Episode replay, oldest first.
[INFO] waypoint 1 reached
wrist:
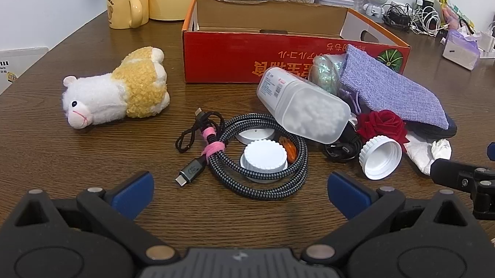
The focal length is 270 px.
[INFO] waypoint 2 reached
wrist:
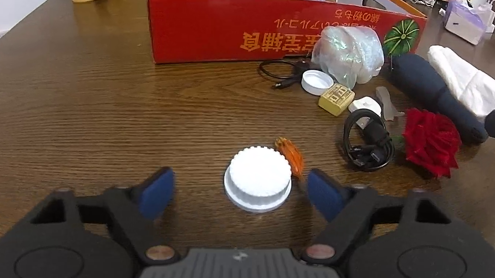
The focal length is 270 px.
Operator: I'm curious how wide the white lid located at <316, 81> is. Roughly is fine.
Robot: 3 centimeters
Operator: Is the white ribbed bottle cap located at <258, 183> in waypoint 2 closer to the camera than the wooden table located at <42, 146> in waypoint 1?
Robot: yes
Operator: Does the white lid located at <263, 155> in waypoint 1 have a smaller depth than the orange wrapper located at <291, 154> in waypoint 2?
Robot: no
